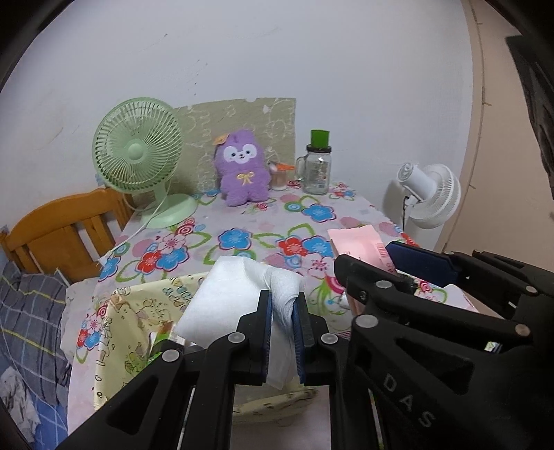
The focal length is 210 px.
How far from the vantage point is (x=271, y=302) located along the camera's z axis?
0.11 m

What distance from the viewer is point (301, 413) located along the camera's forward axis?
17.8 centimetres

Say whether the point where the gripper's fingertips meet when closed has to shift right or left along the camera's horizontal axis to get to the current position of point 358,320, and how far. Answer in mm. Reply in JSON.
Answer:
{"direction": "right", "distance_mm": 25}

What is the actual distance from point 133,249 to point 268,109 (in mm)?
540

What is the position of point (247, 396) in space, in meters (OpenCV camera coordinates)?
(-0.034, 0.169, 0.185)

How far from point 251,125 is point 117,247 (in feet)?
1.67

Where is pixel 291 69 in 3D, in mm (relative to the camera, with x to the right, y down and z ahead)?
(36, -524, 490)

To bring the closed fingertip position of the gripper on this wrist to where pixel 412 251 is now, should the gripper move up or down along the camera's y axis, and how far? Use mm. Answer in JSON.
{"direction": "up", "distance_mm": 29}

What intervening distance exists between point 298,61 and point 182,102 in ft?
1.21

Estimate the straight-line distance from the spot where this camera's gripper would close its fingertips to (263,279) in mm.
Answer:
16

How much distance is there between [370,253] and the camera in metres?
0.14

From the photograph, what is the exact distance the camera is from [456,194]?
57.6 cm

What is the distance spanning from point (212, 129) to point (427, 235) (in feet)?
4.36

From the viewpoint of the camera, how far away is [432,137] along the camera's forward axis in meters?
0.74

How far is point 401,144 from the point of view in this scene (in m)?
0.73

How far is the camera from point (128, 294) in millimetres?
199

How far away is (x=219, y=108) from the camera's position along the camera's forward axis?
0.52m

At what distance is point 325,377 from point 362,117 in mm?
810

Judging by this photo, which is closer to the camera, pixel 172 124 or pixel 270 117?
pixel 172 124

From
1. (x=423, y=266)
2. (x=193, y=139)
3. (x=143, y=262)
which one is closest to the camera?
(x=423, y=266)

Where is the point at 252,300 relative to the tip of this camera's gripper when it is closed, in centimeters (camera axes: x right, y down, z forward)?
(-1.8, 0.4, 0.6)

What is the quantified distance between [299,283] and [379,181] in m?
0.86

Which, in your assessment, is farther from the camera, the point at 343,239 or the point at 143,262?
the point at 143,262

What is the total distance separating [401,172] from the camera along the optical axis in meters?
0.70

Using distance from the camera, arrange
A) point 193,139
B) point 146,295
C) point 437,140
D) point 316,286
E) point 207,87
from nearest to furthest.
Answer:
1. point 146,295
2. point 316,286
3. point 207,87
4. point 193,139
5. point 437,140

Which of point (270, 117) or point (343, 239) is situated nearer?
point (343, 239)

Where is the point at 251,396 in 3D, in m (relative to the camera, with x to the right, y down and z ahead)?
(-0.030, 0.168, 0.186)
